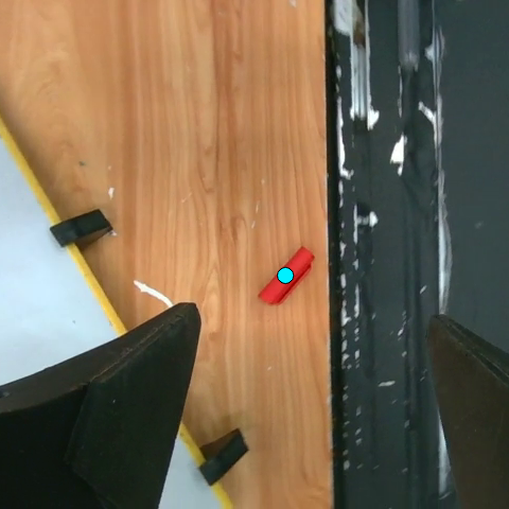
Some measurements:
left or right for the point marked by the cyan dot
left
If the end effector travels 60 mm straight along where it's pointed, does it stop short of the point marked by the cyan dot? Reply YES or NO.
YES
